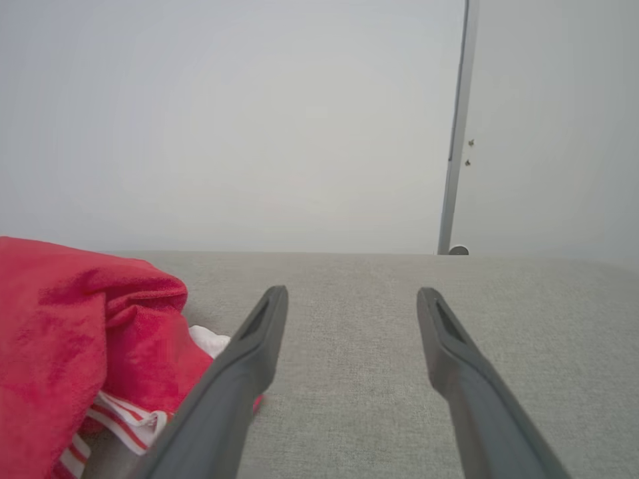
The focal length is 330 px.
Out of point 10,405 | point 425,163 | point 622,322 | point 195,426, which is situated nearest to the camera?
point 195,426

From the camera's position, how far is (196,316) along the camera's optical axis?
324 millimetres

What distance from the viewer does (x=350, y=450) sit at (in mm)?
191

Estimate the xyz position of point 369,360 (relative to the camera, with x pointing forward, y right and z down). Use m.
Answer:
(0.255, 0.040, 0.097)

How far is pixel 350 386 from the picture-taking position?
0.23 meters

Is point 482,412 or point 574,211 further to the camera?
point 574,211

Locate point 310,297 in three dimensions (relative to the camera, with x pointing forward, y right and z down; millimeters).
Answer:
(342, -9, 60)

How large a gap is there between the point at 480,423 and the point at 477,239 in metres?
0.71

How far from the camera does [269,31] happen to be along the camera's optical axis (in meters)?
0.55

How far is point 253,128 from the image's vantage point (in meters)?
0.61

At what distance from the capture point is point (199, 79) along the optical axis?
593 mm

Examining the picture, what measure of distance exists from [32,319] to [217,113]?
0.51m

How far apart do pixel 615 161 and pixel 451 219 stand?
0.32 metres

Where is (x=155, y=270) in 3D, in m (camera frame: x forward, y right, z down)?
(0.252, -0.121, 0.023)

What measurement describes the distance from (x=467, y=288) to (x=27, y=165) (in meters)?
0.87

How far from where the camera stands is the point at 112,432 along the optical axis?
21.0 cm

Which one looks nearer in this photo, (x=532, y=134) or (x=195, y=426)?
(x=195, y=426)

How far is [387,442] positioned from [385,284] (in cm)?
18.5

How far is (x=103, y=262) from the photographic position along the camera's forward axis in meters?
0.23

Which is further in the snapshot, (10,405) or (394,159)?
(394,159)

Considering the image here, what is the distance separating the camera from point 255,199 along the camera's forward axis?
2.203 feet

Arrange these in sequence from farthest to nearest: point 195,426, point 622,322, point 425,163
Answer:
1. point 425,163
2. point 622,322
3. point 195,426

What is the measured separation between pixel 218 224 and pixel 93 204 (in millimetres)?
271
